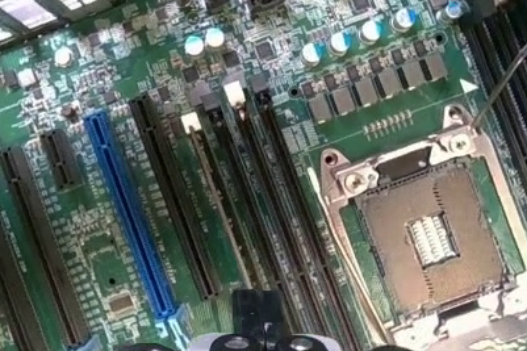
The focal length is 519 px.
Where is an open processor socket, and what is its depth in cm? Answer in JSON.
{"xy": [430, 233], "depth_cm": 22.0}
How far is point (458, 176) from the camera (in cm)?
21.8
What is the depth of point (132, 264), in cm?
22.6
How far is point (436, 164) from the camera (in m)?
0.217
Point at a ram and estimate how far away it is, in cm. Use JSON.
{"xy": [216, 192], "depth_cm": 22.0}
